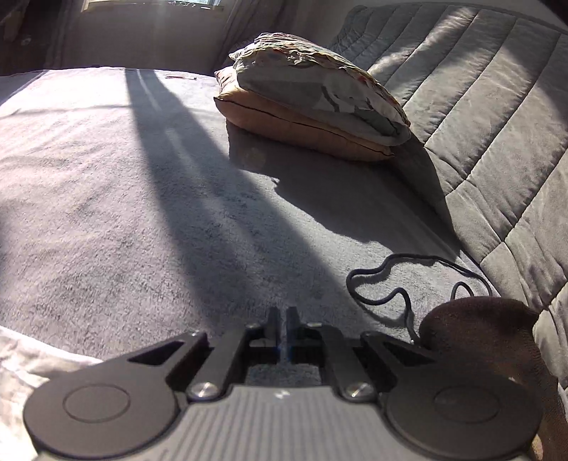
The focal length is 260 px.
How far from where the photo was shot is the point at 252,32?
5.147 feet

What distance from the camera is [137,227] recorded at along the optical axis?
226mm

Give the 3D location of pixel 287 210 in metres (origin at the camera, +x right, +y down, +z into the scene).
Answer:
(0.005, -0.048, 0.326)

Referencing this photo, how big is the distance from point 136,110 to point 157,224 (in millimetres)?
419

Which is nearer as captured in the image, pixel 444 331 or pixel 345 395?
pixel 345 395

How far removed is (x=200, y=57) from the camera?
1680 millimetres

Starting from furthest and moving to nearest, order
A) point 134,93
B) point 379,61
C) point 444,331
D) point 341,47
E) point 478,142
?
point 341,47 → point 379,61 → point 134,93 → point 478,142 → point 444,331

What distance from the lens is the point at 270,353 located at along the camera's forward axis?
8.8 centimetres

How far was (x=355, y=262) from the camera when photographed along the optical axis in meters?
0.29

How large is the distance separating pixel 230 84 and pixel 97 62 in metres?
2.09

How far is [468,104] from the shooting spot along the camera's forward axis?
406 mm

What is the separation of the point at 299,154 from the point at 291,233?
273 mm

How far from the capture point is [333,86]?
42.3cm

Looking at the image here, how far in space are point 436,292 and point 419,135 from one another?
408 millimetres

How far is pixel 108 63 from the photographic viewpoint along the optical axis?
55.69 inches

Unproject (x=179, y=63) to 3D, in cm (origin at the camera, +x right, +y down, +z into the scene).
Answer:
(-84.8, -153.2, 166.1)

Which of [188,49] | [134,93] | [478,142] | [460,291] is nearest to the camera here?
[460,291]

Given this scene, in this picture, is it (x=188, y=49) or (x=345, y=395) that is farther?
(x=188, y=49)

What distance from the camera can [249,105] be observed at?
426 millimetres

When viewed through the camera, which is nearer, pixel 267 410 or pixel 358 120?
pixel 267 410

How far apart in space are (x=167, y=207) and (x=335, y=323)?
204mm

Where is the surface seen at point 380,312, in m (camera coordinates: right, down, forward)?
(0.096, 0.062, 0.245)

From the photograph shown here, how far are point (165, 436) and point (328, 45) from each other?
1439 mm
